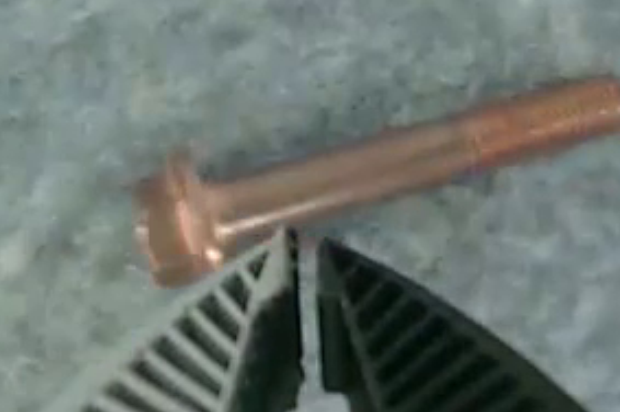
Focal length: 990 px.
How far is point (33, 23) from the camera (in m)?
0.147
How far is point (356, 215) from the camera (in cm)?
15.0
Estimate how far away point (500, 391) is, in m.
0.103
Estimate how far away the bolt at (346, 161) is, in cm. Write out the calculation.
Real size ~ 7.1 cm
Opposite edges: (136, 236), (580, 79)
Size in the image = sqrt((580 - 136)**2 + (236 - 79)**2) = 471 px
Depth = focal length * real size / size in the image = 990 * 7.1 / 471 = 14.9 cm
